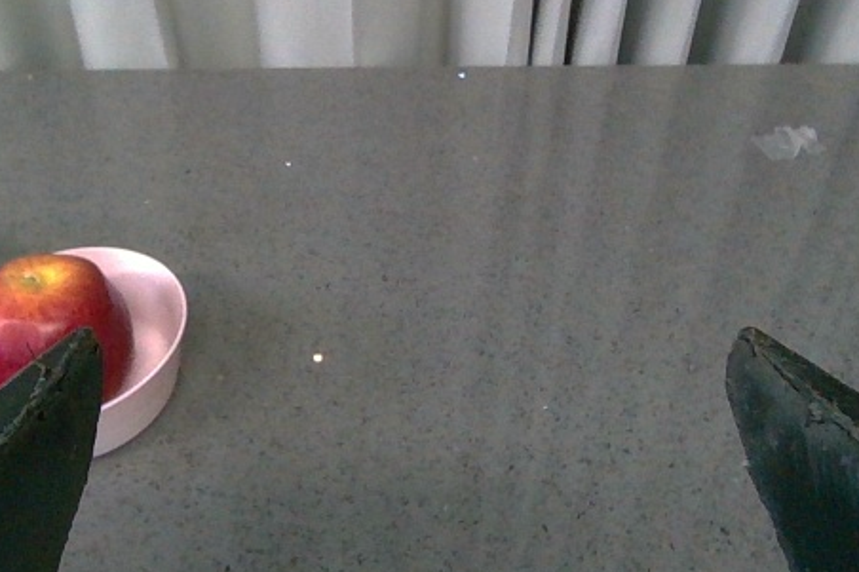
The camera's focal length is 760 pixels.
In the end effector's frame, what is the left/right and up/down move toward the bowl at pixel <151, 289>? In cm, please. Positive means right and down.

[-12.1, 19.3]

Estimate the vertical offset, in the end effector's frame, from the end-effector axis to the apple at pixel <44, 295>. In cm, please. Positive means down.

15.2

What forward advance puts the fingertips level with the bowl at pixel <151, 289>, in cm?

25.7

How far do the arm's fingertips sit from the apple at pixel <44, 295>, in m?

0.293

